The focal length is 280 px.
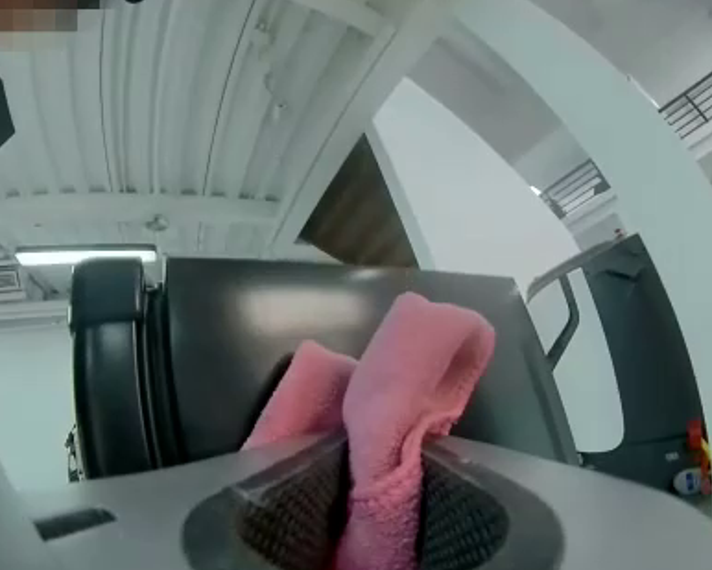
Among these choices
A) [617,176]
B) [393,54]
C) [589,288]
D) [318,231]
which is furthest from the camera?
[318,231]

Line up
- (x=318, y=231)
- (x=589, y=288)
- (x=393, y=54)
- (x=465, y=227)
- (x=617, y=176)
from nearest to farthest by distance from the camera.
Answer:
(x=617, y=176) < (x=589, y=288) < (x=393, y=54) < (x=465, y=227) < (x=318, y=231)

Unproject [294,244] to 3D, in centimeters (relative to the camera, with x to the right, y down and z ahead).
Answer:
(-63.0, -41.5, 280.5)

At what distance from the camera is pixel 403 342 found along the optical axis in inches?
4.05

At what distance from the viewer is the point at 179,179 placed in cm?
192.6

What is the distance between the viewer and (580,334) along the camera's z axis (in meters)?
0.941

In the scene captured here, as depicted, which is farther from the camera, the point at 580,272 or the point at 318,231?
the point at 318,231

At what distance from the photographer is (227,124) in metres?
1.661

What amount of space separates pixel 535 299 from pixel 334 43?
1796 mm

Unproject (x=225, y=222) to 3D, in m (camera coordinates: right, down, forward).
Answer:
(-1.111, -0.540, 2.261)

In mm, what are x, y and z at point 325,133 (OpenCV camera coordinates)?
(-204, -982, 1694)

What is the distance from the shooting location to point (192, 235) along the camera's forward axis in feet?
8.243

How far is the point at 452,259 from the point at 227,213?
1.853 m

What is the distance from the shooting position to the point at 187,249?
2681 mm

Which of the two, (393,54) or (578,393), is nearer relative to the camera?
(578,393)

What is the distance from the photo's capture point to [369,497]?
0.281ft

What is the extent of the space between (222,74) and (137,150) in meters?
0.796

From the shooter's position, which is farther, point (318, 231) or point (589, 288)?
point (318, 231)

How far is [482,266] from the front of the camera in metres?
1.535

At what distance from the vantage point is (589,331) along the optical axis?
90.5cm

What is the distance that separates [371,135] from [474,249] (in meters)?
0.974

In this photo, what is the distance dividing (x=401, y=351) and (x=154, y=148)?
2.260 meters

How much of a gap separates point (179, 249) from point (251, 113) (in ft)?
5.543
